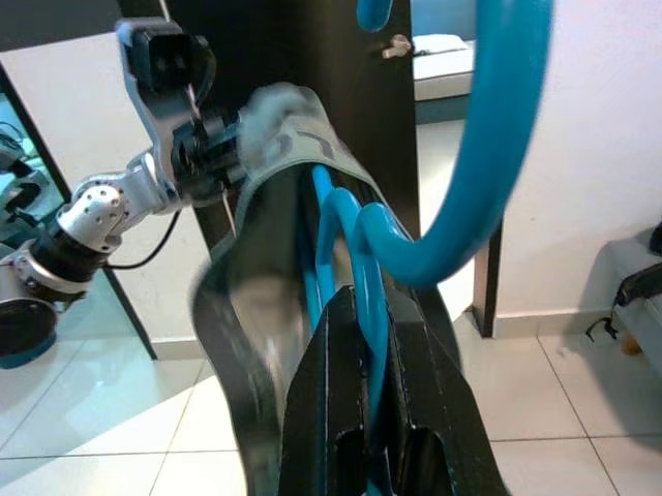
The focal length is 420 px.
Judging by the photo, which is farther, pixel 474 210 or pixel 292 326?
pixel 292 326

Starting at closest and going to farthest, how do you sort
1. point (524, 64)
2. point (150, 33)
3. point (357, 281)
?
point (524, 64) → point (357, 281) → point (150, 33)

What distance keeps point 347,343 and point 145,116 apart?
0.984 feet

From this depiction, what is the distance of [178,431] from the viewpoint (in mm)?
1119

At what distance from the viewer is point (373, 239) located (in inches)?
2.74

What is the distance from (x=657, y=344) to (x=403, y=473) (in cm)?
110.9

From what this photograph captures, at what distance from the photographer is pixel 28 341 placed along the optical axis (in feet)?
1.21

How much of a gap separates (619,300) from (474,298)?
39.4cm

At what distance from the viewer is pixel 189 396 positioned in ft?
4.03

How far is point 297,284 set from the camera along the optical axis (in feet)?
0.56

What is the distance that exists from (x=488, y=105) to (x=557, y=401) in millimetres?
1195

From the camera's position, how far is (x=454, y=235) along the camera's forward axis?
0.06 metres

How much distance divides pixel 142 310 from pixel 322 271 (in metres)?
1.30

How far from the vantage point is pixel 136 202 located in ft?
1.19

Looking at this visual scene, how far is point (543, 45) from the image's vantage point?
0.197 ft

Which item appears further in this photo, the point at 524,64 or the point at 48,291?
the point at 48,291

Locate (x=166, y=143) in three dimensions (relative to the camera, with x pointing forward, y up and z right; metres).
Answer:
(0.328, 0.076, -0.128)

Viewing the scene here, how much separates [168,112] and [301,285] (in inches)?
8.89

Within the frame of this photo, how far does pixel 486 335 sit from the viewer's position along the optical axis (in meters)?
1.21

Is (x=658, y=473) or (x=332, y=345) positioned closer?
(x=332, y=345)

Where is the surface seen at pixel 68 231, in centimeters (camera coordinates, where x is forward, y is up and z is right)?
(36.3, 0.7, -22.6)

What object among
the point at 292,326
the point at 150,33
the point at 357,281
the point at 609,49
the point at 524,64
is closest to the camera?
the point at 524,64

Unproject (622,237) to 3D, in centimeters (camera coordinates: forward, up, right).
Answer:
(102.2, 0.8, 72.0)
